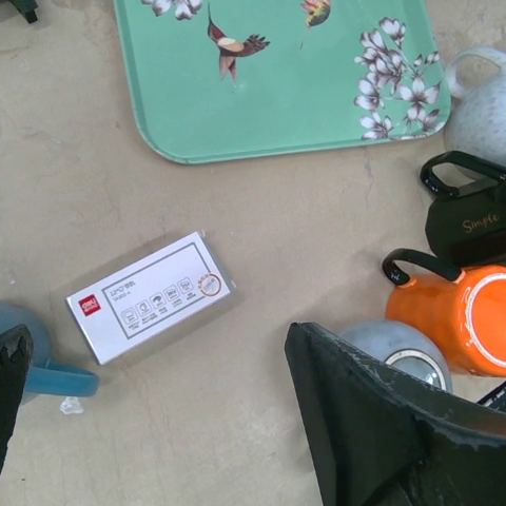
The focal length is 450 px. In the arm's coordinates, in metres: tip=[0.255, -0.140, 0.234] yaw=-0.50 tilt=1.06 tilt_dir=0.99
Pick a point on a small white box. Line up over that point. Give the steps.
Small white box: pixel (158, 290)
Spot straight below the gripper: (139, 347)
Gap right in the picture ~ 0.012 m
Gap up in the picture ~ 0.042 m
Picture right, in the arm's axes = (cos(yaw), sin(yaw)) = (cos(-0.50), sin(-0.50)) = (0.878, -0.479)
Picture up, in the arm's axes = (-sin(yaw), cos(yaw)) = (0.479, 0.878)
Move = gap right * picture right + gap up * picture up = 0.012 * (0.878, -0.479) + 0.042 * (0.479, 0.878) = (0.031, 0.031) m
New position = tip + move = (0.255, -0.140) + (0.031, 0.031) = (0.286, -0.109) m
Distance to move = sqrt(0.031**2 + 0.031**2) = 0.044 m
Lined up before moving (within 0.02 m)? 0.044 >= 0.02, so no
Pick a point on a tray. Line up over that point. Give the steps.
Tray: pixel (265, 78)
Spot straight below the gripper: (139, 347)
Gap right in the picture ~ 0.108 m
Gap up in the picture ~ 0.246 m
Picture right, in the arm's axes = (cos(yaw), sin(yaw)) = (cos(-0.50), sin(-0.50)) = (0.878, -0.479)
Picture up, in the arm's axes = (-sin(yaw), cos(yaw)) = (0.479, 0.878)
Move = gap right * picture right + gap up * picture up = 0.108 * (0.878, -0.479) + 0.246 * (0.479, 0.878) = (0.213, 0.164) m
New position = tip + move = (0.255, -0.140) + (0.213, 0.164) = (0.468, 0.024) m
Distance to move = sqrt(0.213**2 + 0.164**2) = 0.269 m
Lined up before moving (within 0.02 m)? 0.269 >= 0.02, so no
